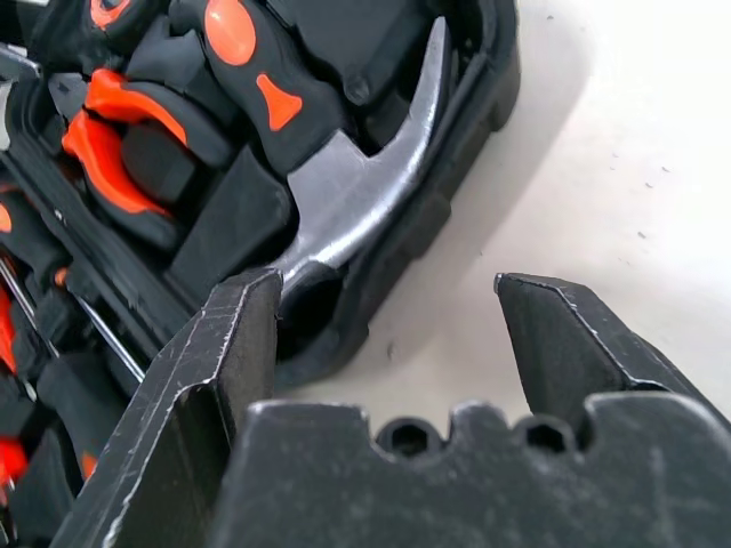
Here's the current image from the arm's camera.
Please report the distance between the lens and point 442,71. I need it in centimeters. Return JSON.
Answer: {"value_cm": 11.5}
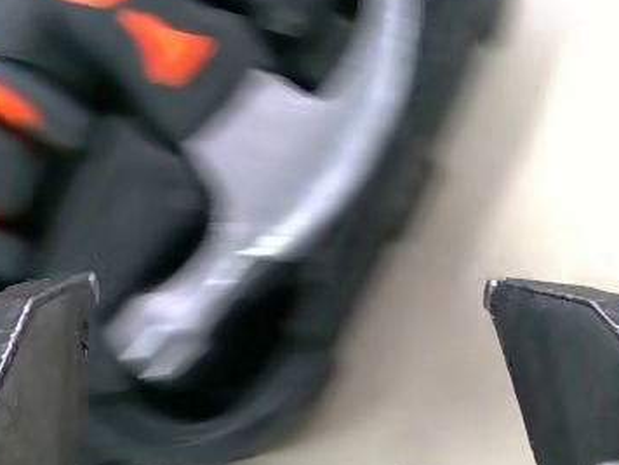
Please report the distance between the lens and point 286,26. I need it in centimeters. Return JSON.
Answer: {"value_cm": 15.5}
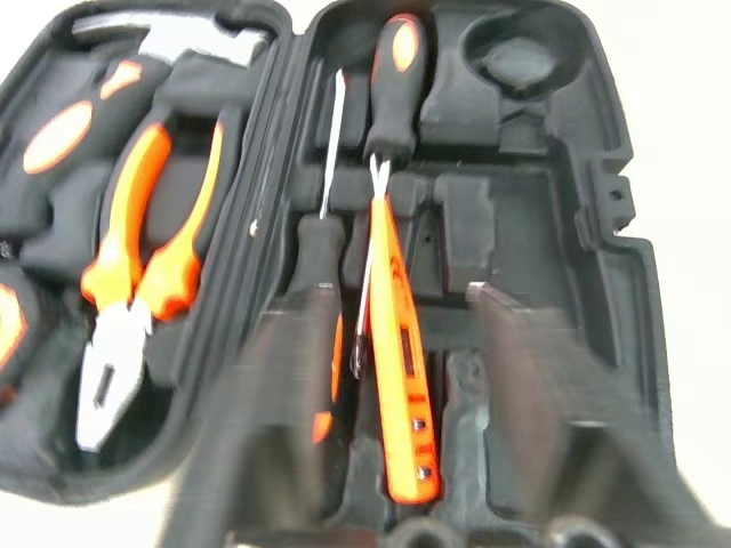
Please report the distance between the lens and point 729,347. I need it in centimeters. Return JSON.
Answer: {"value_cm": 16.4}
